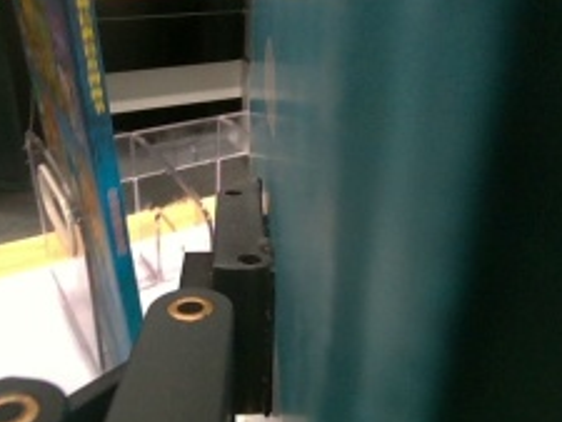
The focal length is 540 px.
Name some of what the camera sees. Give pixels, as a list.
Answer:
- blue book (68,118)

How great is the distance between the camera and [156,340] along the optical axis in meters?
0.073

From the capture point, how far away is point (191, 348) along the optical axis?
7.3 cm

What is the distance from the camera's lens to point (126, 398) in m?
0.063

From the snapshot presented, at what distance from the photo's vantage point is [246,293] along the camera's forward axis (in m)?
0.096

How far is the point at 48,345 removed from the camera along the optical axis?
16.93 inches
